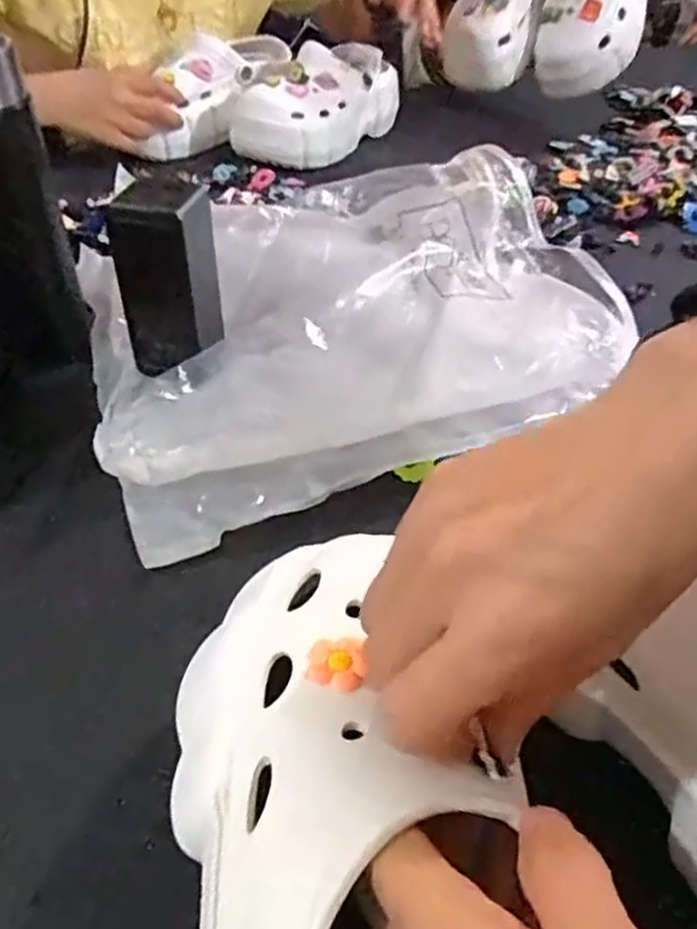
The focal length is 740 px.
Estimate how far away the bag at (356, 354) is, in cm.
53.5
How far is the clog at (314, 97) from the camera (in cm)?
84.8
